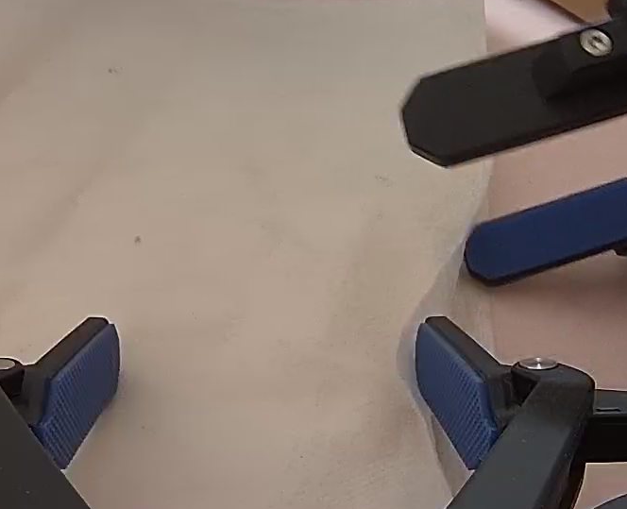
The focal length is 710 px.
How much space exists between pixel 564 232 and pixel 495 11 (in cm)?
22.5

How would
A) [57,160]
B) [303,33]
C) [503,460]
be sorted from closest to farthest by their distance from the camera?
[503,460]
[57,160]
[303,33]

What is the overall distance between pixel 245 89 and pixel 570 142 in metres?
0.133

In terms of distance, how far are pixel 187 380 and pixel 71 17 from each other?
201 millimetres

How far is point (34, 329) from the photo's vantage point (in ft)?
0.564

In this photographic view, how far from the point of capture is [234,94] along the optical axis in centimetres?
27.2

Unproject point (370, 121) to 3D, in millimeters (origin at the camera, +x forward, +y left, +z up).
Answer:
(264, -22, 50)

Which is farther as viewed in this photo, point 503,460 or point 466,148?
point 466,148

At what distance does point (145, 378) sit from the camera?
0.544 ft

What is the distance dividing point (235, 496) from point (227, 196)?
0.348 feet

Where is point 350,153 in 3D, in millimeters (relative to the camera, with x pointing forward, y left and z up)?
(246, -13, 35)

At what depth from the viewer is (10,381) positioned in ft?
0.321

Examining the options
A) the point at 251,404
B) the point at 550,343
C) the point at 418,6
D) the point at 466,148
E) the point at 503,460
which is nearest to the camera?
the point at 503,460

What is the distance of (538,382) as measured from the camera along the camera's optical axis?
0.096 metres

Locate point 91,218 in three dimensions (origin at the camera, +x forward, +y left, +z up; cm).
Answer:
(20.8, 6.8, 1.0)

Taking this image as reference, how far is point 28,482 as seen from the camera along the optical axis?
0.072 meters

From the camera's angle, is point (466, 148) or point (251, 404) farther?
point (251, 404)

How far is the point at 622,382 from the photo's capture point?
176mm

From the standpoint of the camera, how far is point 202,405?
0.161m

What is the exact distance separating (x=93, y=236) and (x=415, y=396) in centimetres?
10.4

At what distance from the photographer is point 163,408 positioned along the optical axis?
0.524 ft

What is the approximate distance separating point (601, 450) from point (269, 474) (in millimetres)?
78

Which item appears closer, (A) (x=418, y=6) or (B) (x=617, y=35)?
(B) (x=617, y=35)
